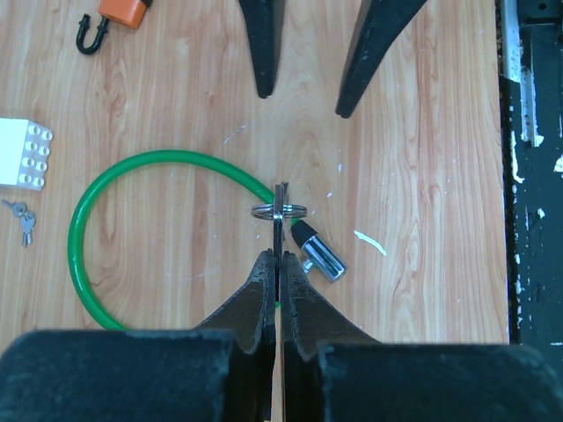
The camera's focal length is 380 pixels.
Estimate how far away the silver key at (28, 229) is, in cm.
39.2
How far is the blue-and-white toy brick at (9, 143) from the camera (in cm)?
35.8
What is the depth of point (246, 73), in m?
0.37
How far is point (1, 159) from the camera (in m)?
0.36
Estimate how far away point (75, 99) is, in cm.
39.1
